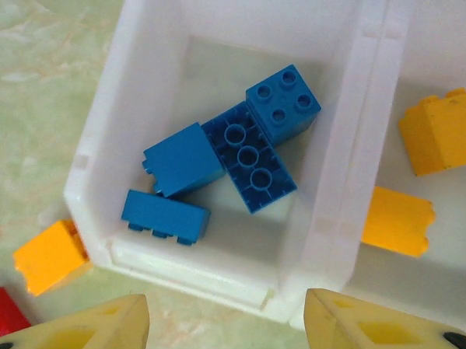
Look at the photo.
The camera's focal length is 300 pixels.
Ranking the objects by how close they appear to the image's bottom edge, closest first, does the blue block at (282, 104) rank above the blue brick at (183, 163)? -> No
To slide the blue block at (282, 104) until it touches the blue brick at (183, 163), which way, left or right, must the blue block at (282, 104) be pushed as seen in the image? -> Left
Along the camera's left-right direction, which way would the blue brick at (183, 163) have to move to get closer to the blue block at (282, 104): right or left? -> Right
